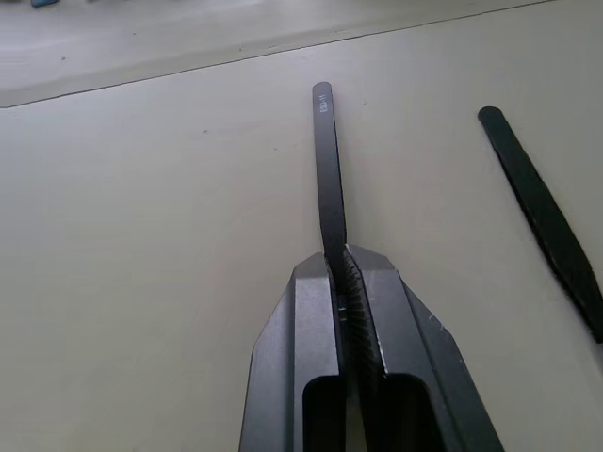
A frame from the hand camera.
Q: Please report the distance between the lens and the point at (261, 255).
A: 0.10m from the camera.
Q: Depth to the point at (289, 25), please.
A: 0.18m from the camera.
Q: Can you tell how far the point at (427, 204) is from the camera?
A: About 0.11m from the camera.
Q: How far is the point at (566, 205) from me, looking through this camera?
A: 0.10m from the camera.
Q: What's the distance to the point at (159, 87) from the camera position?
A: Somewhere near 0.16m.
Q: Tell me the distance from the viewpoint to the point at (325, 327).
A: Looks like 0.07m.
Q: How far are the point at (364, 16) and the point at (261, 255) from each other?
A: That's roughly 0.13m.
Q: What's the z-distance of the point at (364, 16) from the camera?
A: It's about 0.17m away.
